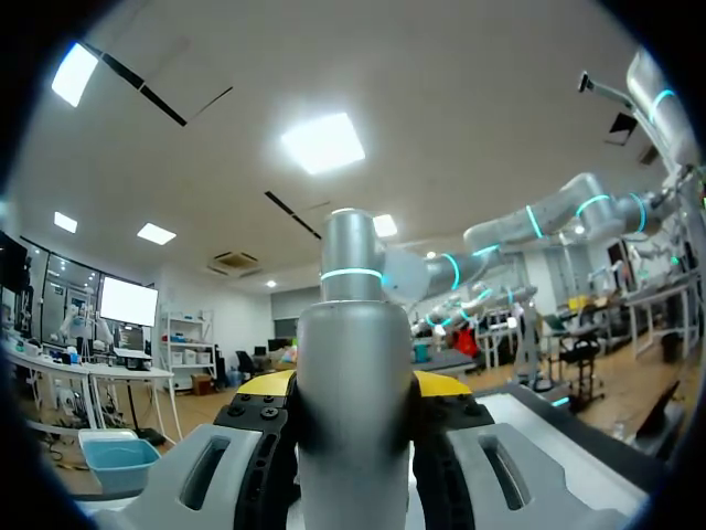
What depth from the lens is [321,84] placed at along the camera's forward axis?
1.271 m

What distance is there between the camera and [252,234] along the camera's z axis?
3.252 metres

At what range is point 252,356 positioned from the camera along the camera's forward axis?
5.033 m

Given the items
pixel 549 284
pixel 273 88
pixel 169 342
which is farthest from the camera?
pixel 549 284

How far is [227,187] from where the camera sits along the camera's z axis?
2171mm

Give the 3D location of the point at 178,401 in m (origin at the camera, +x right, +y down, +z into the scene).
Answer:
(-2.818, 1.998, 2.415)

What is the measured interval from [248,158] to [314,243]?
6.817 feet

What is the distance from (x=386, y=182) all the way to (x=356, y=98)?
1179mm

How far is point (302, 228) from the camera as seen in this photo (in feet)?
10.784

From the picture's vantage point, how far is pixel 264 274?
189.07 inches

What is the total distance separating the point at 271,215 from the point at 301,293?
308.2 cm

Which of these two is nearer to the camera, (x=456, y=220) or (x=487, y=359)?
(x=456, y=220)

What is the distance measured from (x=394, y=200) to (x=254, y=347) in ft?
15.527

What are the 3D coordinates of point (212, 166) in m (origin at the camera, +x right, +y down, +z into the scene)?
(-1.452, -1.067, 1.813)

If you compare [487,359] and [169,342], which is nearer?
[169,342]

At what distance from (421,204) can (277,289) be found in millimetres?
4204

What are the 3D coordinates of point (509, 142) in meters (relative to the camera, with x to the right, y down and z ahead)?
(1.591, -1.379, 1.805)

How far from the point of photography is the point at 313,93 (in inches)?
52.77

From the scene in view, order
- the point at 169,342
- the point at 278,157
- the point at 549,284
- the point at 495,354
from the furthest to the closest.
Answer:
the point at 549,284
the point at 495,354
the point at 169,342
the point at 278,157

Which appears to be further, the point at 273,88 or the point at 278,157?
the point at 278,157

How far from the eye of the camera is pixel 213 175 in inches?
76.13

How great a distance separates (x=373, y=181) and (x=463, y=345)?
3.185 m

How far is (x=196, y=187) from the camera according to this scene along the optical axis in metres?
2.027
